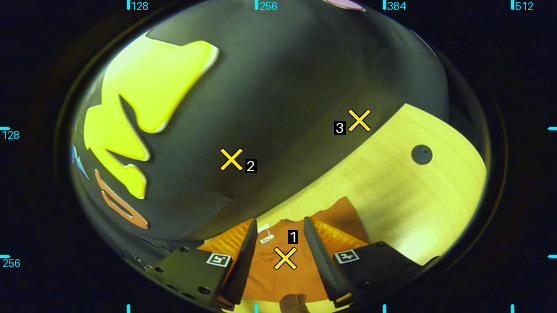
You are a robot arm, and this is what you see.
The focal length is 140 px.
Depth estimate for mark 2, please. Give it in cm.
roughly 23.4 centimeters

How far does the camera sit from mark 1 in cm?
roughly 29.8 centimeters

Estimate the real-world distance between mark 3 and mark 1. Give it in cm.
roughly 45.3 centimeters

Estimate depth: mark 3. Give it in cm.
roughly 27.6 centimeters

